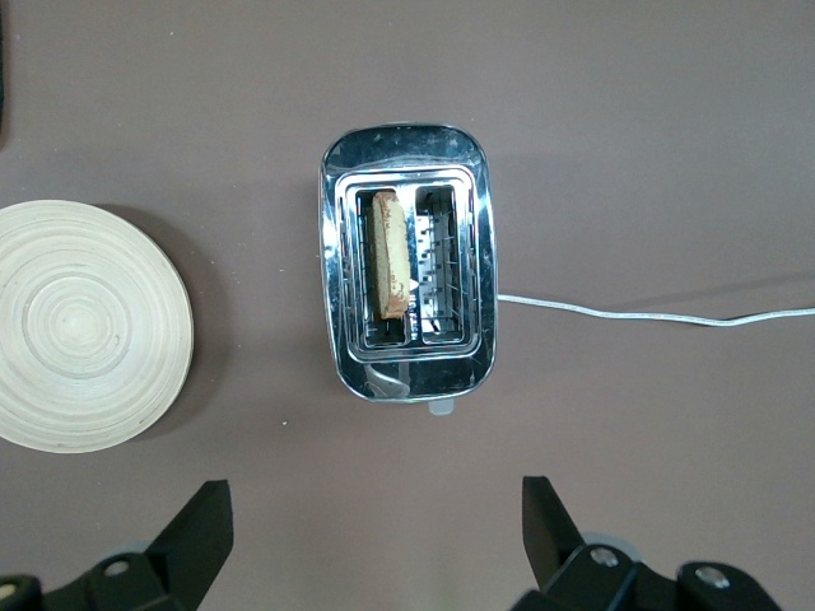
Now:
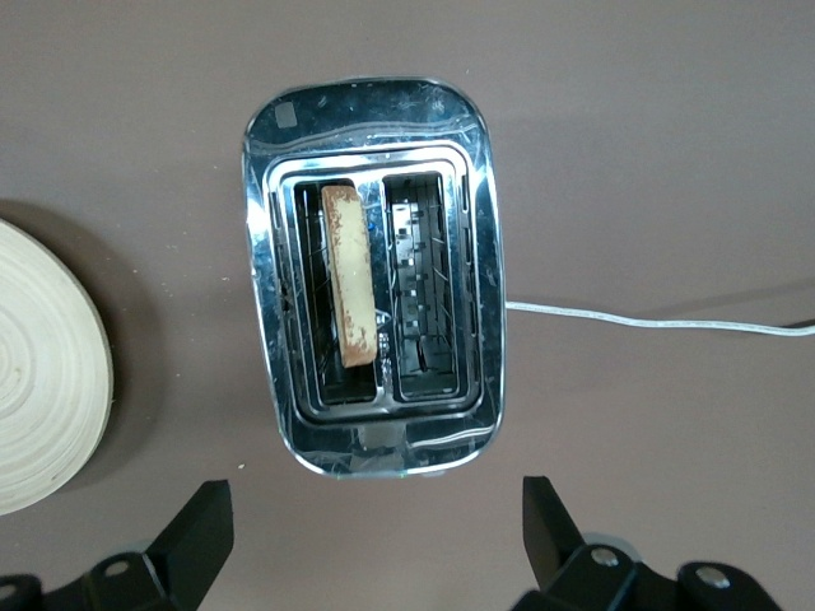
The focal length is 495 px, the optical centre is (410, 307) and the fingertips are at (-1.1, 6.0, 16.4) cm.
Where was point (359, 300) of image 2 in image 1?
[400, 264]
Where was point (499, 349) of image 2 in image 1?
[492, 310]
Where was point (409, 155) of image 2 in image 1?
[433, 175]
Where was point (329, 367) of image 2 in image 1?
[370, 324]
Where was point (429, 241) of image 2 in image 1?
[441, 241]
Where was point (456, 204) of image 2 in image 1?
[464, 208]
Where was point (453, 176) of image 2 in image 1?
[463, 189]
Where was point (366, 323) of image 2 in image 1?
[404, 281]
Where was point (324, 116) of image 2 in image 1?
[378, 147]
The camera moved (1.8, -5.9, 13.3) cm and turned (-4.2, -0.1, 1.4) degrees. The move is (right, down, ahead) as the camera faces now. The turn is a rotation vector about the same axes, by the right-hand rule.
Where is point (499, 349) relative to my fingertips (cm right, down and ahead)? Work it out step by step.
Same point in image 1: (492, 310)
Lens distortion: small
With the camera's turn undone = (492, 310) rotated by (4.2, 0.1, -1.4) degrees = (493, 272)
Shift in y = 272 - 349 = -77 px
Pixels from centre = 272 - 307 = -35 px
Depth = (focal length * move down - pixels from centre * move ahead) / shift = (495 * (-5.9) - (-35) * 13.3) / (-77) = (-2920.5 - (-465.5)) / (-77) = -2455 / (-77) = 31.9 cm
Right of the camera = (x - centre x) * depth / focal length = (499 - 410) * 31.9 / 495 = 5.7 cm
Down from the camera = (y - centre y) * depth / focal length = (349 - 307) * 31.9 / 495 = 2.7 cm
From the fingertips = (right, down, depth) - fingertips = (5.7, 2.7, 31.9) - (-1.1, 6.0, 16.4) = (6.8, -3.3, 15.5) cm
Is that point where the fingertips would close? no
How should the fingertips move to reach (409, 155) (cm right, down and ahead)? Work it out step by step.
Same point in image 1: (433, 175)
Lens distortion: small
With the camera's turn undone = (433, 175) rotated by (4.2, 0.1, -1.4) degrees = (431, 135)
Shift in x = 431 - 409 = 22 px
Pixels from centre = 431 - 410 = 21 px
Depth = (focal length * move right - pixels from centre * move ahead) / shift = (495 * 1.8 - 21 * 13.3) / 22 = (891 - 279.3) / 22 = 611.7 / 22 = 27.8 cm
Right of the camera = (x - centre x) * depth / focal length = (409 - 410) * 27.8 / 495 = -0.1 cm
Down from the camera = (y - centre y) * depth / focal length = (155 - 307) * 27.8 / 495 = -8.5 cm
From the fingertips = (right, down, depth) - fingertips = (-0.1, -8.5, 27.8) - (-1.1, 6.0, 16.4) = (1.0, -14.5, 11.4) cm
Is that point where the fingertips would close? no
